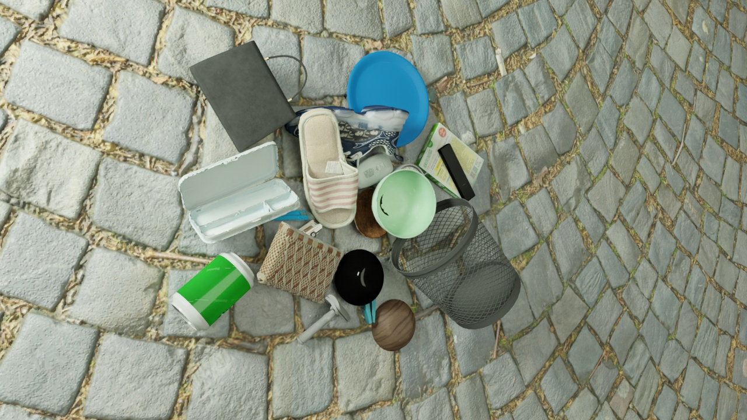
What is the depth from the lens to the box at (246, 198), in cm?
101.4
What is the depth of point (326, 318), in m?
1.097
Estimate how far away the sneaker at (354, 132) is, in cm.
115.1
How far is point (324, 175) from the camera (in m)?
1.074
